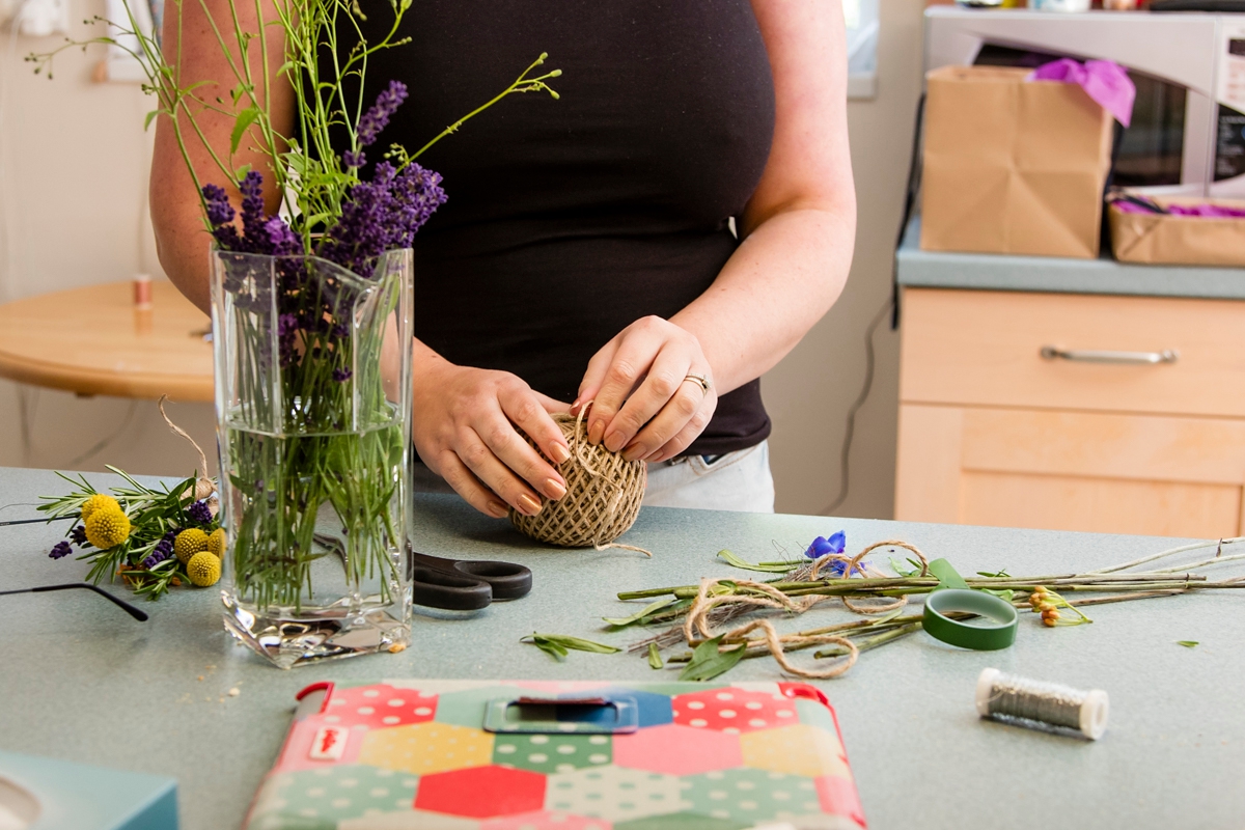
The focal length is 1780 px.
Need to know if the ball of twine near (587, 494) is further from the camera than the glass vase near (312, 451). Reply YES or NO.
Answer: YES.
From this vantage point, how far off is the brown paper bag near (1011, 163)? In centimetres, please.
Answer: 223.9
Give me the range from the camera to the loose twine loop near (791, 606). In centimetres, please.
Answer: 112.3
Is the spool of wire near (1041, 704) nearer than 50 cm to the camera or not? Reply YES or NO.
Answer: NO.
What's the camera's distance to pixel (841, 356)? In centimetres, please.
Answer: 288.4
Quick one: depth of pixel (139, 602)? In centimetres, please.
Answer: 114.9
